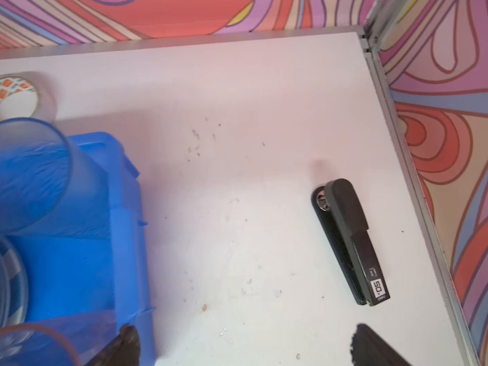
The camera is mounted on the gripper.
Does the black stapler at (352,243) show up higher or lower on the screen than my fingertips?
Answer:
Higher
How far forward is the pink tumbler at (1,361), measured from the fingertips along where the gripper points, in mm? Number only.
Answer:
26
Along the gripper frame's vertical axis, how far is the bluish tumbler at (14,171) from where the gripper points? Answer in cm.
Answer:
up 2.1
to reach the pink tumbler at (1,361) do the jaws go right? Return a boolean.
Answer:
False
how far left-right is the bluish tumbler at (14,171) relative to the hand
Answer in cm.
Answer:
left 20.2
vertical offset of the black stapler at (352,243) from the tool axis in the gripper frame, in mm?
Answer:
down 71
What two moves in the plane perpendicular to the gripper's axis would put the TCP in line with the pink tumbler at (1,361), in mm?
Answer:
left 149, down 56
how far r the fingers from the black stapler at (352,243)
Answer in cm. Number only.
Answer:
21.6
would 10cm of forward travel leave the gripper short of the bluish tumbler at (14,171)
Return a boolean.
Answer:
True
